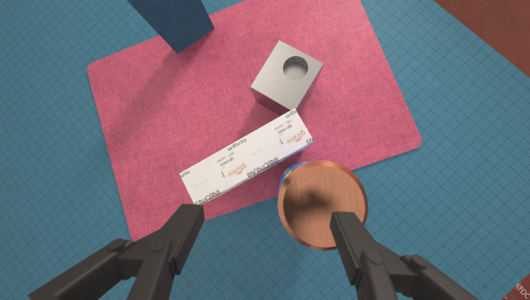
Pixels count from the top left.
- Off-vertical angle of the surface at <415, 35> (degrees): 90°
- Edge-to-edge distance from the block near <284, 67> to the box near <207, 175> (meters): 0.005 m
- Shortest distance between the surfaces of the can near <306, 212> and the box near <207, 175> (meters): 0.012 m
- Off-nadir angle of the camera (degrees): 7°
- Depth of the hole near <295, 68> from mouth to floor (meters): 0.013 m
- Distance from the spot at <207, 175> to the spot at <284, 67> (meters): 0.154 m
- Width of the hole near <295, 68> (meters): 0.029 m
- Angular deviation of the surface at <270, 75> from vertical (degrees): 90°
